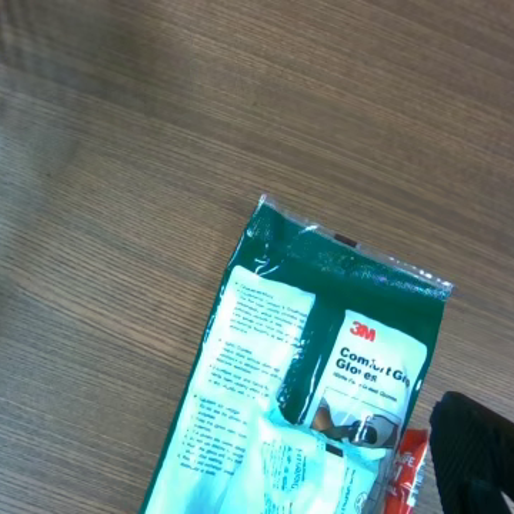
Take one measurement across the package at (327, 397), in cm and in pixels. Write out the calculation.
Physical size ≈ 12.8 cm
Opposite edges: (198, 352), (405, 425)
Apparent size = √((405 - 198)² + (425 - 352)²) = 219 px
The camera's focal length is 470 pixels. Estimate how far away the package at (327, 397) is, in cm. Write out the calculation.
Depth = focal length × physical size / apparent size = 470 × 12.8 / 219 = 27.5 cm
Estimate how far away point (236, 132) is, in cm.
30.3
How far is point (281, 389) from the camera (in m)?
0.26
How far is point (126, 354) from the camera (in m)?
0.27
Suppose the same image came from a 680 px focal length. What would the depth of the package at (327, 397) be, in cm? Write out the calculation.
Depth = focal length × physical size / apparent size = 680 × 12.8 / 219 = 39.7 cm
